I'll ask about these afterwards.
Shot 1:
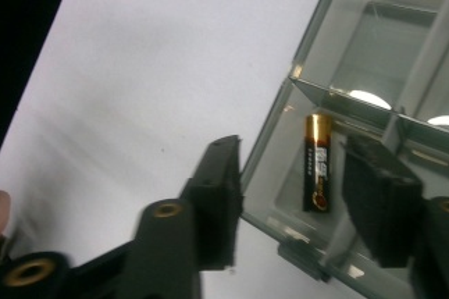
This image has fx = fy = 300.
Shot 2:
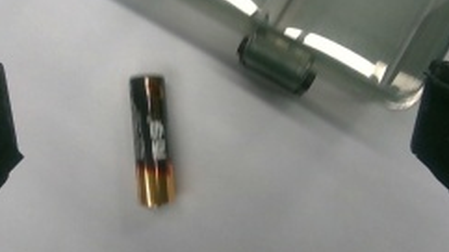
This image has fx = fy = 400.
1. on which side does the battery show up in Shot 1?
Right
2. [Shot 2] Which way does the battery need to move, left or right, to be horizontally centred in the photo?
Right
